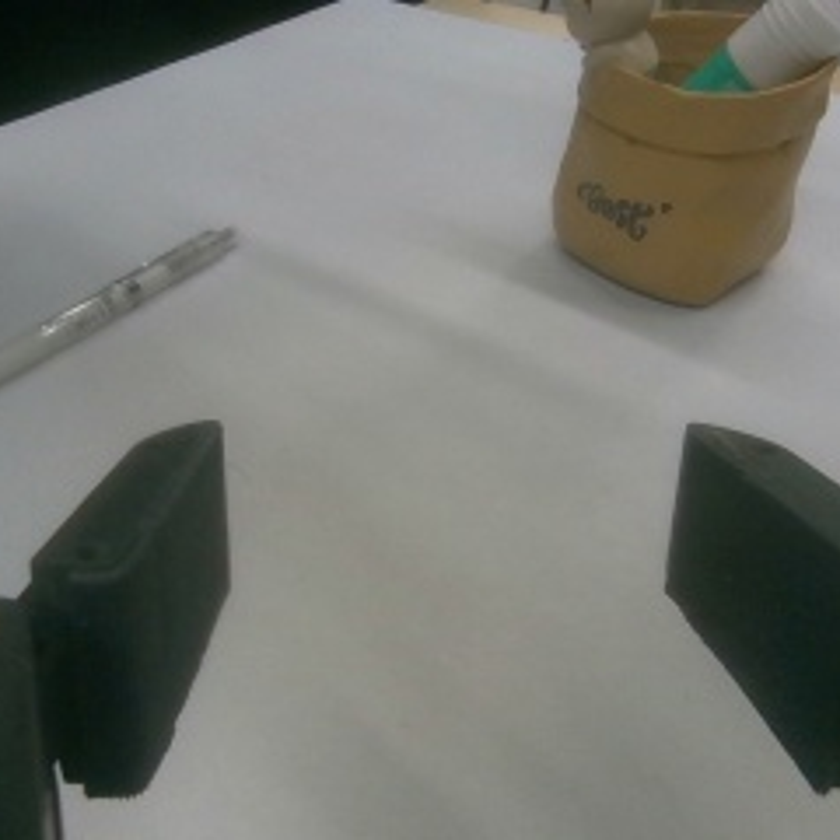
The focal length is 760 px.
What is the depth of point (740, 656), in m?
0.09
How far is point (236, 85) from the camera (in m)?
0.47
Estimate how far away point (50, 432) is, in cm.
25.4
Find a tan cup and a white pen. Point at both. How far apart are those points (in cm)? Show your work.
Tan cup: at (677, 180), depth ≈ 24.3 cm
White pen: at (204, 250), depth ≈ 32.1 cm
Difference across the image ≈ 16.9 cm
Depth difference = 32.1 - 24.3 = 7.8 cm
Distance = sqrt(difference across the image^2 + depth difference^2) = sqrt(16.9^2 + 7.8^2) = 18.6 cm
